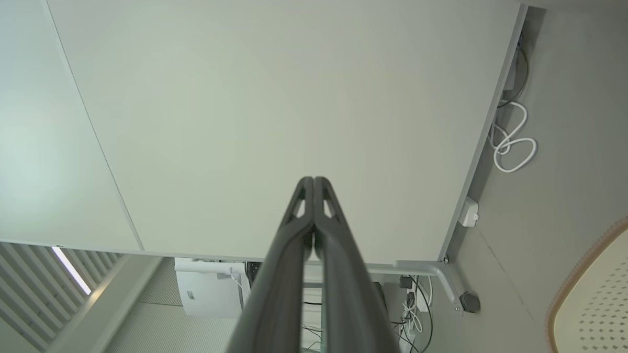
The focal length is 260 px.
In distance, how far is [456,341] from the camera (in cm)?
96.6

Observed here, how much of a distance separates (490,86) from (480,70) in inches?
2.15

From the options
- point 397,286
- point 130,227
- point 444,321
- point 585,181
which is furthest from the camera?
point 397,286

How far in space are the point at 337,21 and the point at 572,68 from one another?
0.521m

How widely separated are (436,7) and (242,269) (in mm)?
1118

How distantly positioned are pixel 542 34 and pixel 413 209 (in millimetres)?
581

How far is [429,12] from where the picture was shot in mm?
567

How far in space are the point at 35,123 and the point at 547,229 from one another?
1.450 meters

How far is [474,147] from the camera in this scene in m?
0.735

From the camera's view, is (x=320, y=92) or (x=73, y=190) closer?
(x=320, y=92)

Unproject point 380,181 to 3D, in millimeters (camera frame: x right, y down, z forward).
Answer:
(211, 16, 810)

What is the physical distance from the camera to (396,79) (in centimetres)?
64.7

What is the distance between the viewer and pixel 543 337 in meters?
0.556

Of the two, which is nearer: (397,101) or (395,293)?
(397,101)

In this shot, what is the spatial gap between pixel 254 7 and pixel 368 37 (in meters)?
0.278

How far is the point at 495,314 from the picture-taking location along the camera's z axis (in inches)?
29.31

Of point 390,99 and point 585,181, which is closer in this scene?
point 585,181

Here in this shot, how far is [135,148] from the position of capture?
0.783 meters

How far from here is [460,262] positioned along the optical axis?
0.954 metres

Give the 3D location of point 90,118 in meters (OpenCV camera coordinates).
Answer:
(-0.662, -0.172, 0.733)

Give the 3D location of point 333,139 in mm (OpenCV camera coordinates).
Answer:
(57, -107, 744)

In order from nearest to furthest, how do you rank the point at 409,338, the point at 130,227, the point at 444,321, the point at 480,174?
the point at 480,174, the point at 130,227, the point at 444,321, the point at 409,338

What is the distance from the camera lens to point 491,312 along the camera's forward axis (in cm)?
76.8
